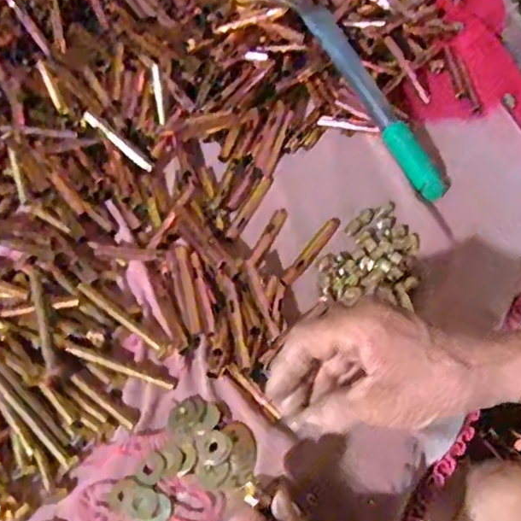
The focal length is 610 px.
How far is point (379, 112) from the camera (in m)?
0.61
